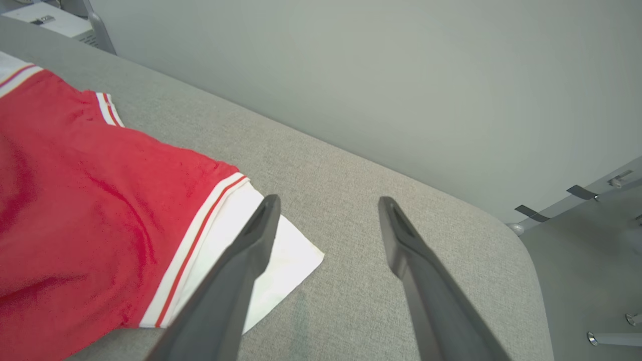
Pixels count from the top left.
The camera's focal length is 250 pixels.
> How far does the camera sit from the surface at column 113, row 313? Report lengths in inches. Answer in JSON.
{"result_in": 7}
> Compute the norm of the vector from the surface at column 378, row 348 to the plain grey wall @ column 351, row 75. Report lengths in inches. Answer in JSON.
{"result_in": 16}
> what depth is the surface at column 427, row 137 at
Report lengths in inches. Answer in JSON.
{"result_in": 18}
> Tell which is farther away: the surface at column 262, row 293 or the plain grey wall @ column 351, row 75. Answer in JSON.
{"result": "plain grey wall @ column 351, row 75"}
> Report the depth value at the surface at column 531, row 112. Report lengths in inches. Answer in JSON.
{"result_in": 14}
